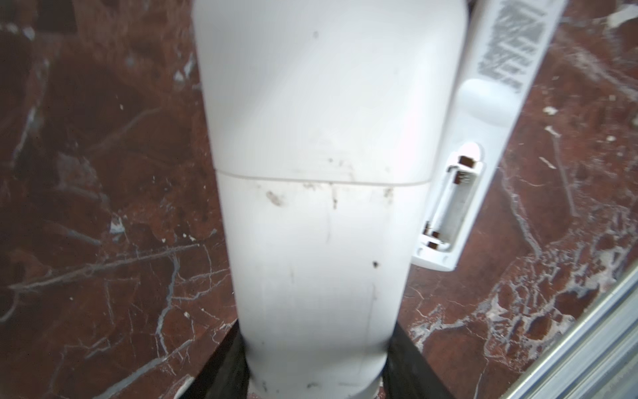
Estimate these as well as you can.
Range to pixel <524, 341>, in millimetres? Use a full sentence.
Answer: The distance from the camera to pixel <524, 341> is 198 millimetres.
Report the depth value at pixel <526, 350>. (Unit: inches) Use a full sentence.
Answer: Pixel <526, 350> lies at roughly 8 inches from the camera.
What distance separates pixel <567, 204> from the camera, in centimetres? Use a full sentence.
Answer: Looking through the camera, pixel <567, 204> is about 18 centimetres away.
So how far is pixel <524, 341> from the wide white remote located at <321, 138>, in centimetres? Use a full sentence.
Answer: Measured point to point, pixel <524, 341> and the wide white remote located at <321, 138> are 27 centimetres apart.
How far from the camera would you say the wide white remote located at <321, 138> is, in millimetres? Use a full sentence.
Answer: The camera is separated from the wide white remote located at <321, 138> by 48 millimetres.
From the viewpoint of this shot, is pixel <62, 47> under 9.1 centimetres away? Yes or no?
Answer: No.
